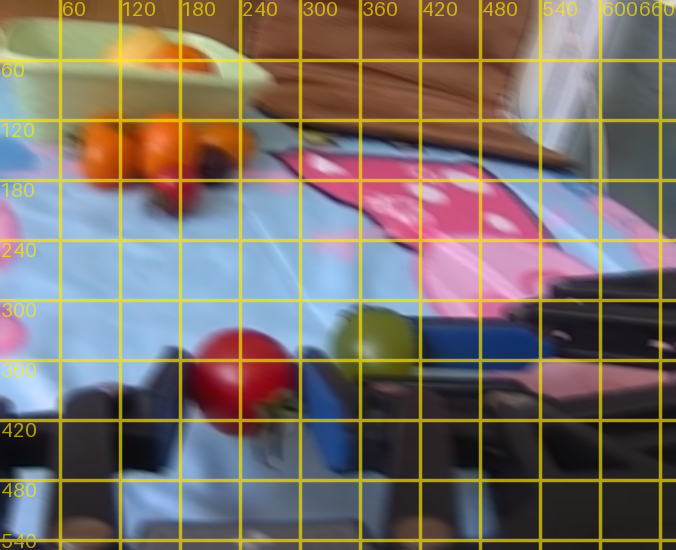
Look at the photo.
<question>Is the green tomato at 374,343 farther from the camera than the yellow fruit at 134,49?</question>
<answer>No.</answer>
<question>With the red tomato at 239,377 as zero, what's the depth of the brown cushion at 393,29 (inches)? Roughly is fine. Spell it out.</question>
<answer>Eighteen inches.</answer>
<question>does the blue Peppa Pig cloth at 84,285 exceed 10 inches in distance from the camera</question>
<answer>No.</answer>
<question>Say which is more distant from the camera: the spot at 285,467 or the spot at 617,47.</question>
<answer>The spot at 617,47.</answer>
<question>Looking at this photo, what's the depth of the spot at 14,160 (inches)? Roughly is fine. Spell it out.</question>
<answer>Eleven inches.</answer>
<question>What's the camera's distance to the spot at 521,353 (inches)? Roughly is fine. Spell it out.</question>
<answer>Seven inches.</answer>
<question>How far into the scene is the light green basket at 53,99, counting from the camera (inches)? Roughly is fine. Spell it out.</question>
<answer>Eleven inches.</answer>
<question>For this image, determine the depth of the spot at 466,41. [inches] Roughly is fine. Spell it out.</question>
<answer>Twenty-five inches.</answer>
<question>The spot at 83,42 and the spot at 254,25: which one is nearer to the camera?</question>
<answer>The spot at 83,42.</answer>
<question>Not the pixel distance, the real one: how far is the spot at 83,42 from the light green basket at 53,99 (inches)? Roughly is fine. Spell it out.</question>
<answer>Six inches.</answer>
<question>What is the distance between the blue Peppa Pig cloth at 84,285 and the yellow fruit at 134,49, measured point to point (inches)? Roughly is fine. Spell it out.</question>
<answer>Eight inches.</answer>
